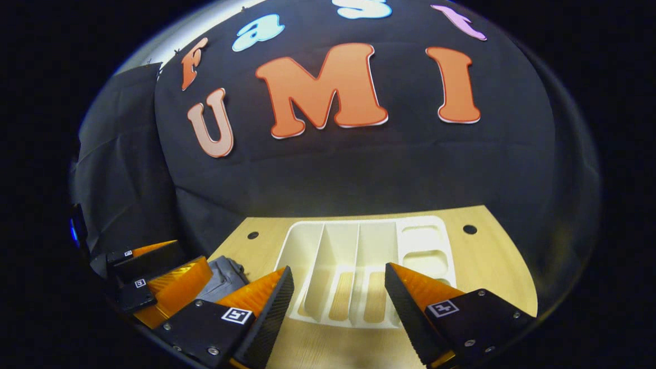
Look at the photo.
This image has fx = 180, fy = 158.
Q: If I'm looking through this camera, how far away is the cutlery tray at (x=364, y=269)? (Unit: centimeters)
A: Approx. 41.3 centimeters
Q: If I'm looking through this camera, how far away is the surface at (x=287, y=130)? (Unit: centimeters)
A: Approx. 51.3 centimeters
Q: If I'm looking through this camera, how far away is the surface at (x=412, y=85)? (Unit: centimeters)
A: Approx. 35.6 centimeters
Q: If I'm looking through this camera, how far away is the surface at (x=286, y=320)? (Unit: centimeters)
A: Approx. 29.2 centimeters
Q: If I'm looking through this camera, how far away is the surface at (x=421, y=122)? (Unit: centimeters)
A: Approx. 40.7 centimeters
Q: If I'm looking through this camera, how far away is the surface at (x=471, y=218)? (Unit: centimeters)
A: Approx. 46.9 centimeters
